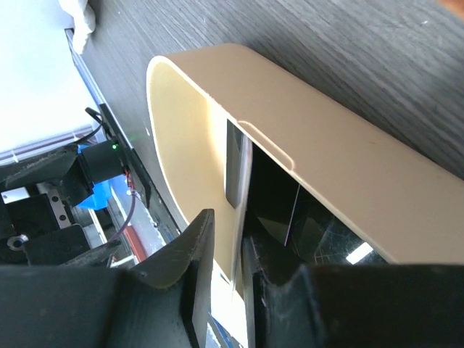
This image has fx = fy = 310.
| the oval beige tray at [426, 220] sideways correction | Right: 5cm |
